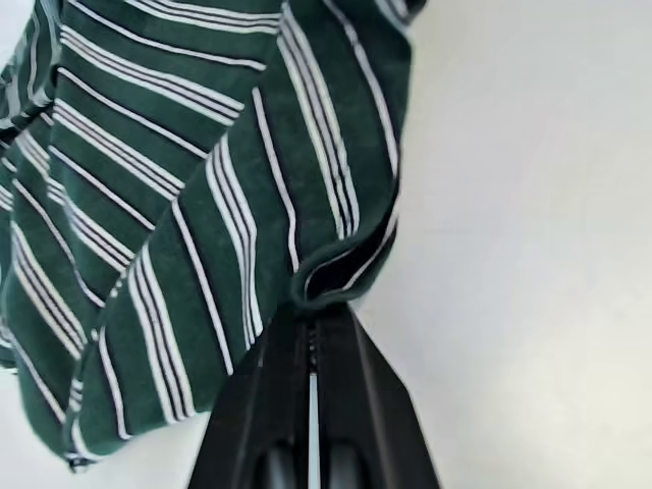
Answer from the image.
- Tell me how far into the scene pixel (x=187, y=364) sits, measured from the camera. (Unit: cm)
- Depth: 13 centimetres.
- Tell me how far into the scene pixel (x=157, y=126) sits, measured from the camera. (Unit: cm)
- Depth: 16 centimetres.
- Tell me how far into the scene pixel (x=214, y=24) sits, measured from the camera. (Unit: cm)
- Depth: 16 centimetres.
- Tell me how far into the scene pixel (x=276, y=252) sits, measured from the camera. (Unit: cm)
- Depth: 11 centimetres.
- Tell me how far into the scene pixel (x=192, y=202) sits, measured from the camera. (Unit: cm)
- Depth: 13 centimetres.
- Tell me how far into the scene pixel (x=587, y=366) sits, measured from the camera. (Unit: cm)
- Depth: 11 centimetres.
